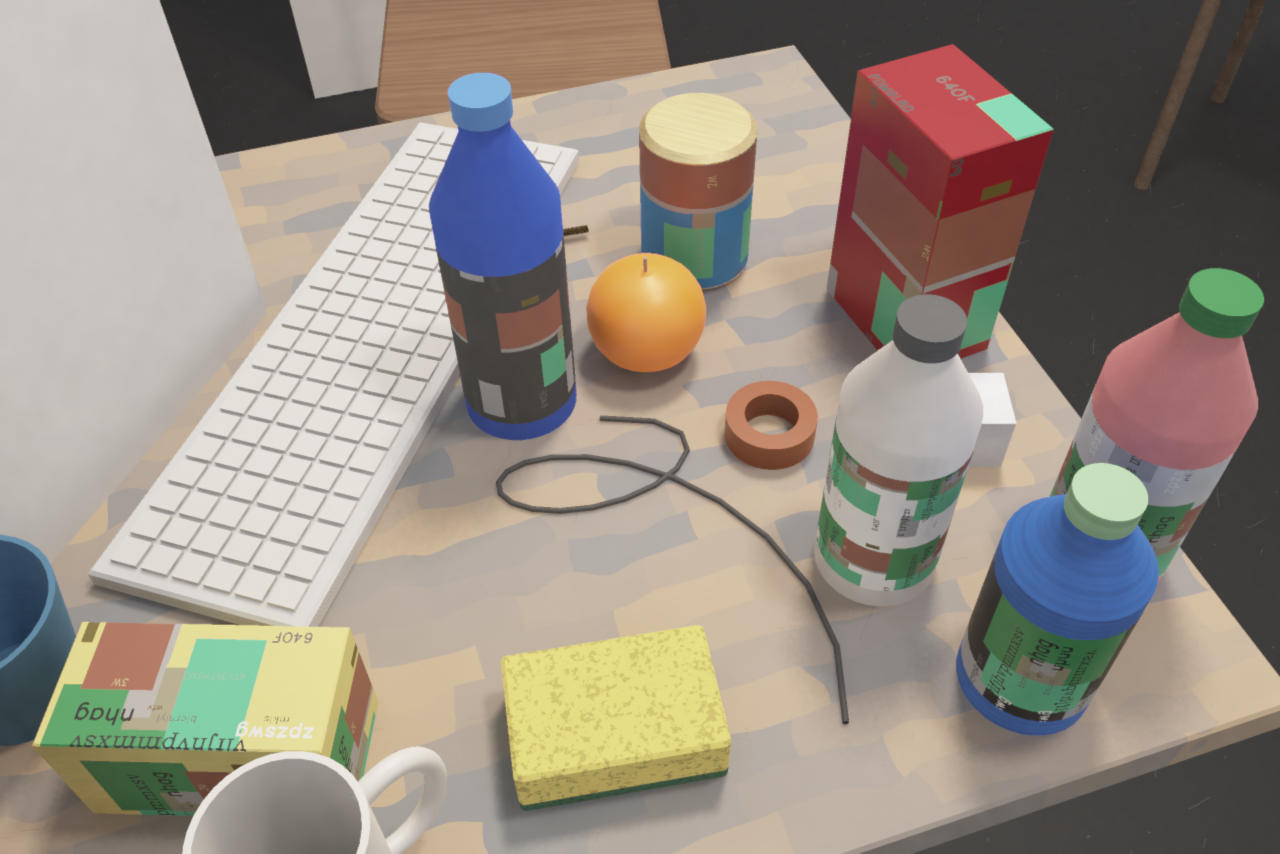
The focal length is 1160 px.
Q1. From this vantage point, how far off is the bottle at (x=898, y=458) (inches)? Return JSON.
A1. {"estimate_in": 20.7}

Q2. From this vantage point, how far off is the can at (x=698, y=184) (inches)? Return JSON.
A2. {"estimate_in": 27.9}

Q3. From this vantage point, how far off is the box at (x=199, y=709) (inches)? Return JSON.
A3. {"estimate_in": 19.8}

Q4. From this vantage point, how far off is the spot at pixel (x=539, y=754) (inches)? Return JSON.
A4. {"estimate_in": 20.7}

